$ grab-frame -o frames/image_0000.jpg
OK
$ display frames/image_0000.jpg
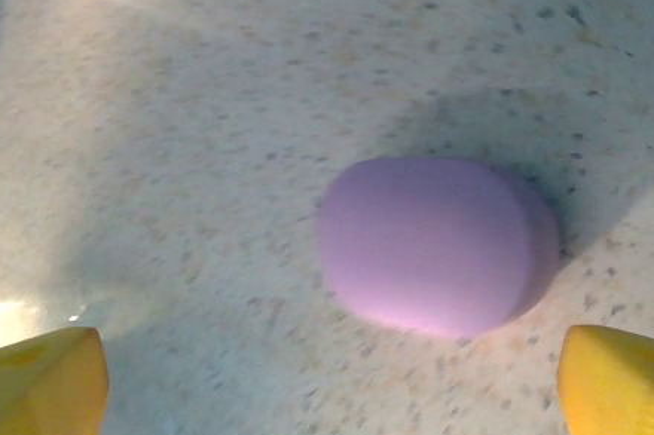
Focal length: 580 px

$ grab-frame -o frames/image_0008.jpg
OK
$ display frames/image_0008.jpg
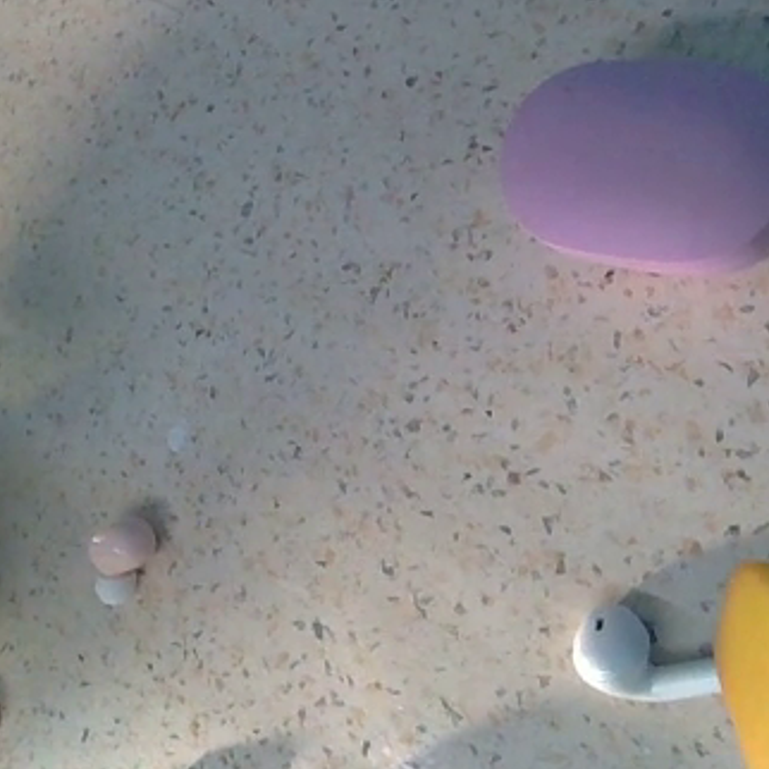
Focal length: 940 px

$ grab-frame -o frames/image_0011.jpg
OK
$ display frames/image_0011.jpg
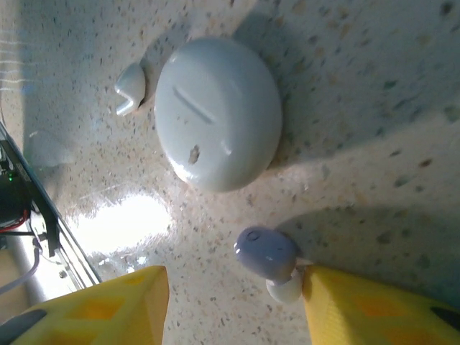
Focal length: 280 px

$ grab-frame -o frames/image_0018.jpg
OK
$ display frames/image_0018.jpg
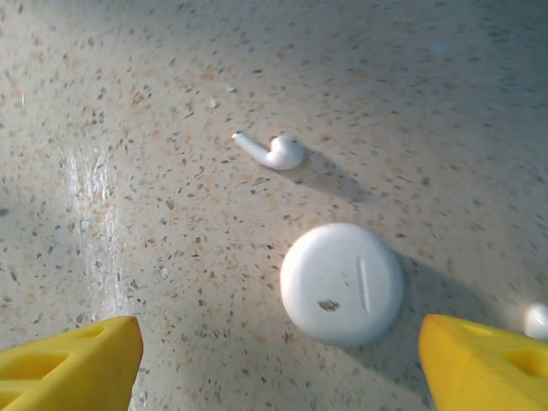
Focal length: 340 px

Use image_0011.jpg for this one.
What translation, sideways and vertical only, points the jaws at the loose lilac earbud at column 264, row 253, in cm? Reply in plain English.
For the TCP to aim directly at the loose lilac earbud at column 264, row 253, the required in-plane correction is 1 cm right and 1 cm up.
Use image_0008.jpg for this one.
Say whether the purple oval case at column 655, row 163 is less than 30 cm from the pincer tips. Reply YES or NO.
YES
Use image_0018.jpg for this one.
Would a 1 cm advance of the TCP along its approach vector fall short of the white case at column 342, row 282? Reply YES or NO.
YES
